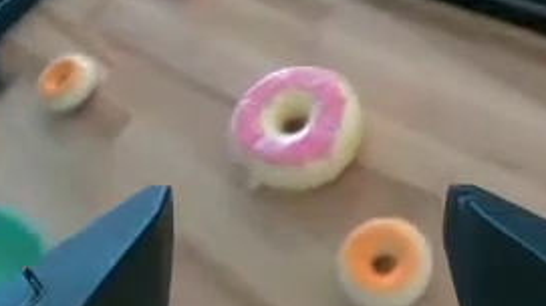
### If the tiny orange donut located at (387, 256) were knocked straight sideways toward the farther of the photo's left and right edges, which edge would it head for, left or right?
left

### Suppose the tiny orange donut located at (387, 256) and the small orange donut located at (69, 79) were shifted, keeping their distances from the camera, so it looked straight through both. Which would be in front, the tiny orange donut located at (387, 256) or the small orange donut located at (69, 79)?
the tiny orange donut

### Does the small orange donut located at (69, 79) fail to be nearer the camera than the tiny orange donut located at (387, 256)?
yes

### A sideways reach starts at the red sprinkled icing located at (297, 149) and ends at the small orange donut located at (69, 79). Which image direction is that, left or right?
left

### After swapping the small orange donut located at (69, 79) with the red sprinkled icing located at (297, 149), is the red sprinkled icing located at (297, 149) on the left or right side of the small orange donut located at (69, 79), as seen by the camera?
left

